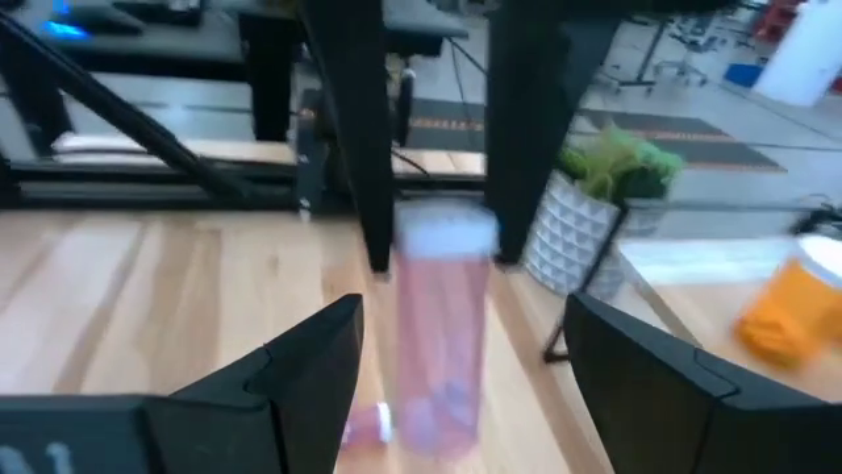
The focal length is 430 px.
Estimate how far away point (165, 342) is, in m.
0.351
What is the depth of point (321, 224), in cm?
51.4
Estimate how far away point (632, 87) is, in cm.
443.3
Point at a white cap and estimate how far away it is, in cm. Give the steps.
Location: (445, 228)
Endpoints: (396, 228), (496, 228)
Size in the image = 496 − 396 = 100 px
Actual size ≈ 2.3 cm
Depth = focal length × actual size ÷ size in the image = 430 × 2.3 ÷ 100 = 9.9 cm
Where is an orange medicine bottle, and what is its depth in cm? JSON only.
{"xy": [791, 321], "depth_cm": 23.1}
